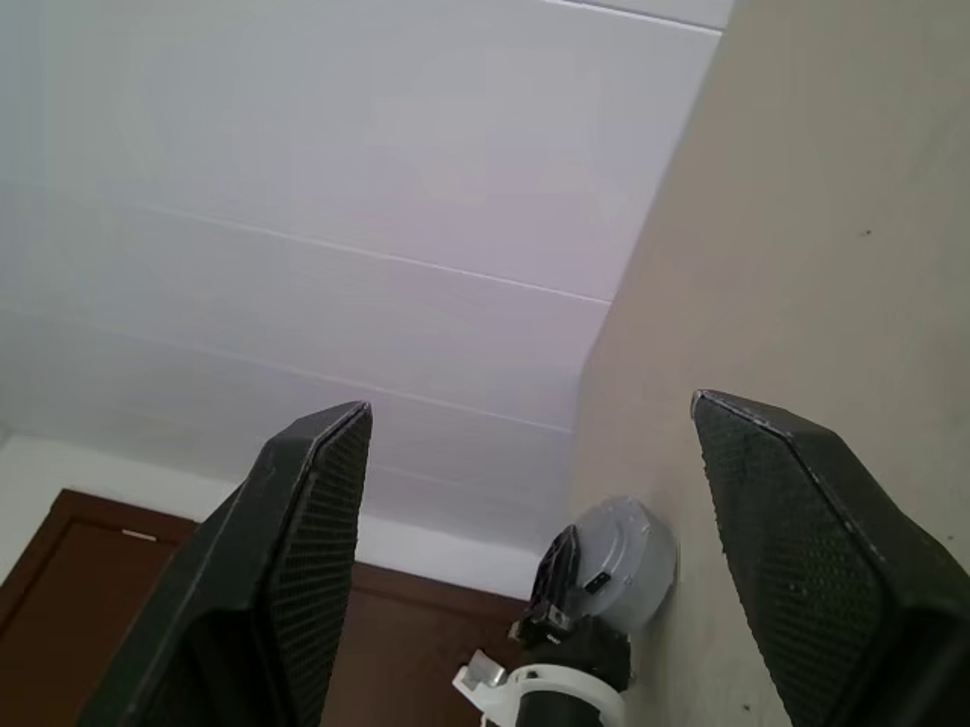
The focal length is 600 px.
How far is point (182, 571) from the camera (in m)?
0.060
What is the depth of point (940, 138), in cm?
19.6
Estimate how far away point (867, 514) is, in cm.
6.4
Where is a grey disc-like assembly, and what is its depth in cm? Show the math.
Pixel: (628, 552)
Endpoints: (619, 630), (629, 497)
Size in pixels = √((629 - 619)² + (630 - 497)²) = 133 px
True size ≈ 7.9 cm
Distance = focal length × true size / size in pixels = 600 × 7.9 / 133 = 35.6 cm
